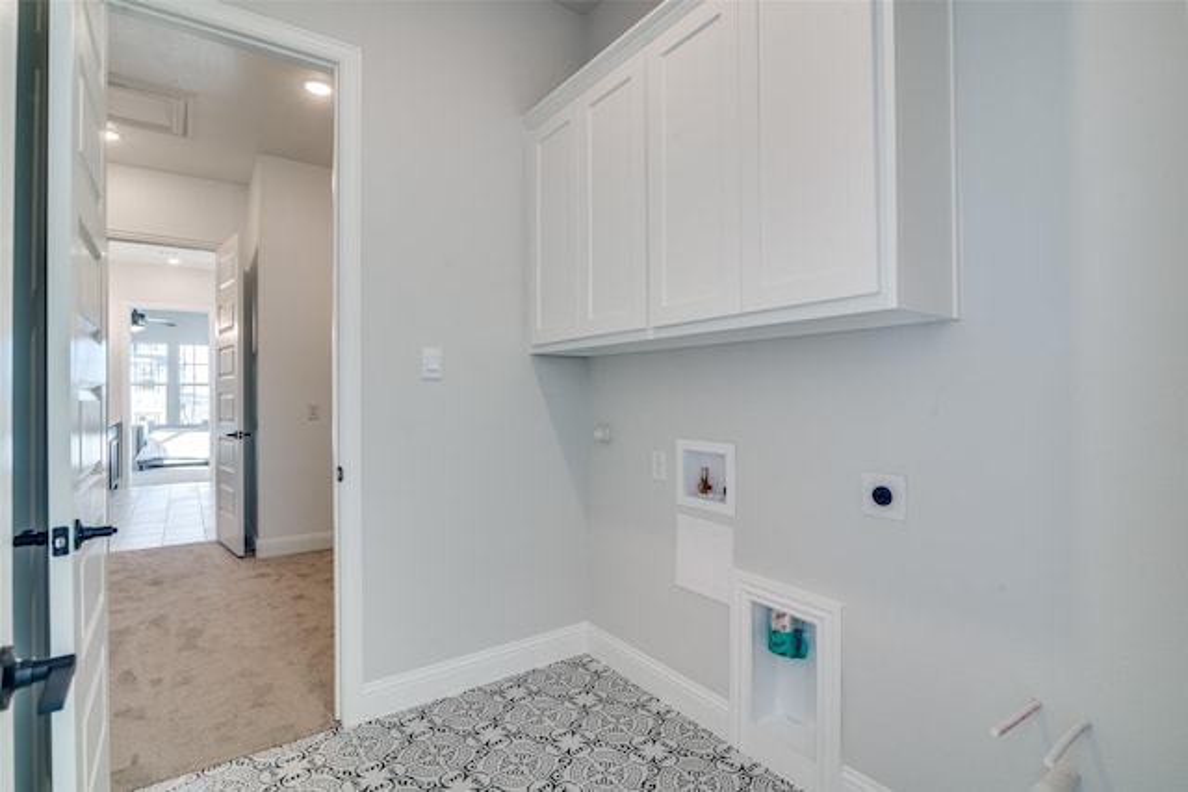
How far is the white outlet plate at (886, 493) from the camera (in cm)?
158.6
